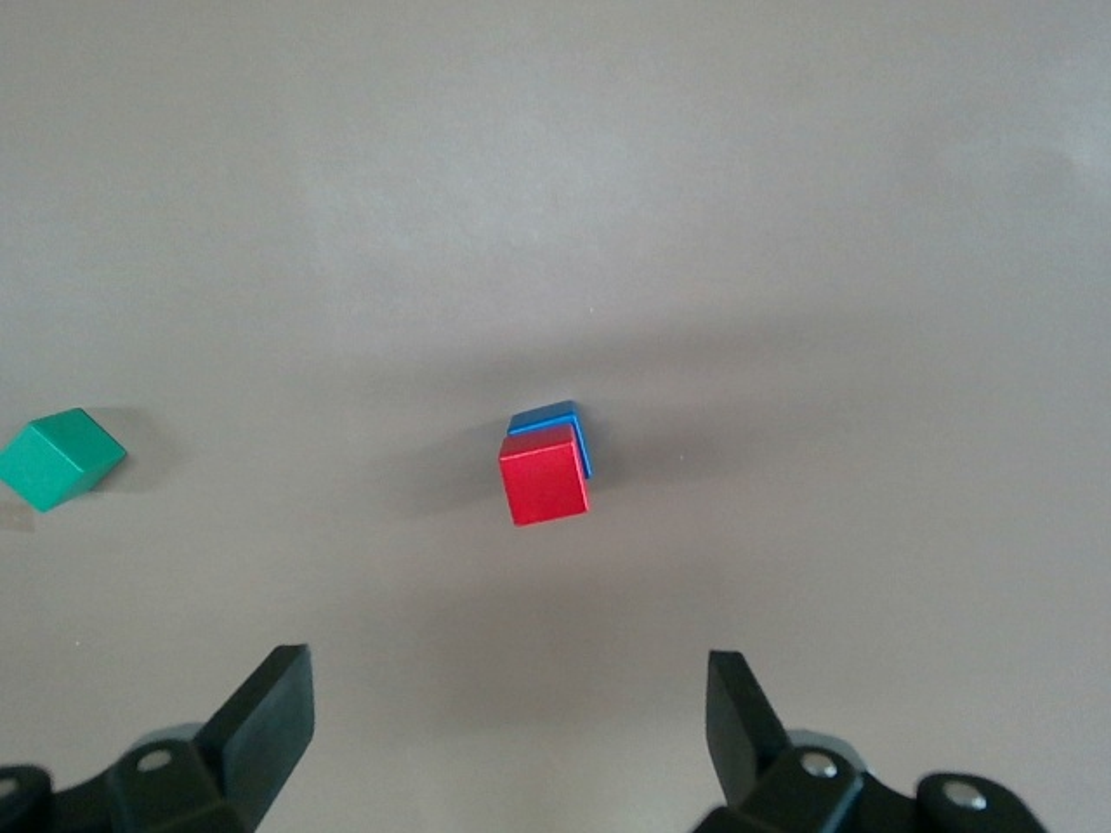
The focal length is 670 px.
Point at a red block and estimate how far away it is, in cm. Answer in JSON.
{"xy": [542, 460], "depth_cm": 42.5}
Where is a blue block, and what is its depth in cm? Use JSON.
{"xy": [552, 415], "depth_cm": 47.8}
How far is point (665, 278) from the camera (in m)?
0.491
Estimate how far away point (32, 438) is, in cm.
46.3
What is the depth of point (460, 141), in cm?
46.8
